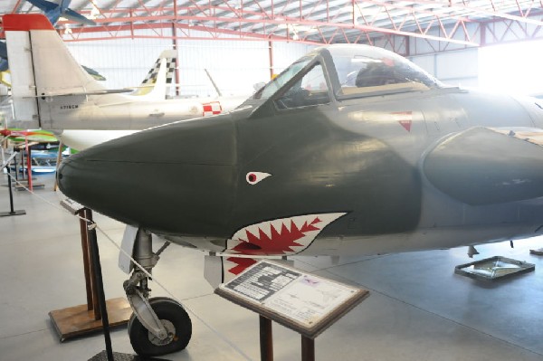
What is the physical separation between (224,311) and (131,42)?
31.1m

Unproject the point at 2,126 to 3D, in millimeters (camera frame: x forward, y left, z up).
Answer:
(19297, 10391, 2096)

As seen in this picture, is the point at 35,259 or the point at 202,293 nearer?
the point at 202,293

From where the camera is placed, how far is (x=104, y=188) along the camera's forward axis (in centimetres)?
320

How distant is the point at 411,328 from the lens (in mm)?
4383

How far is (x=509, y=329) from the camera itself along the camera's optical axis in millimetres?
4297

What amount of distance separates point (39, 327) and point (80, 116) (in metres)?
8.06

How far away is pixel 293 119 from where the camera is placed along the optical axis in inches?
140

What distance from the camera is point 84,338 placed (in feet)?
14.7

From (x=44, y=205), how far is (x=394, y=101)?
10.8m

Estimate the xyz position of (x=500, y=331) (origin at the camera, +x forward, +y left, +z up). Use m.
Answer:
(4.26, -1.96, -1.29)

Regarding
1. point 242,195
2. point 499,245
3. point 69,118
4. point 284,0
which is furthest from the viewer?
point 284,0

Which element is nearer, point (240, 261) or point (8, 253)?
point (240, 261)

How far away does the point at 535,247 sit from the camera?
22.7ft

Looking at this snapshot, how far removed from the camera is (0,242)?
8.64 m

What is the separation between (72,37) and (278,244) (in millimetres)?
29534

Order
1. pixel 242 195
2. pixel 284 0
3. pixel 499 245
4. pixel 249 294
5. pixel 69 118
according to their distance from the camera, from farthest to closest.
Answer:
1. pixel 284 0
2. pixel 69 118
3. pixel 499 245
4. pixel 242 195
5. pixel 249 294

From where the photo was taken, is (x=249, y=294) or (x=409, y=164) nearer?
(x=249, y=294)

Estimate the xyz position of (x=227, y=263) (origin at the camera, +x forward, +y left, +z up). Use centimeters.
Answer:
(372, 33, -62)

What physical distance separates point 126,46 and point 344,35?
14.5 metres

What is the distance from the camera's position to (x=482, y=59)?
1167 inches

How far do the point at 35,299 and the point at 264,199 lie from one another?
12.0 feet

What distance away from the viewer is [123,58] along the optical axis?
108 feet
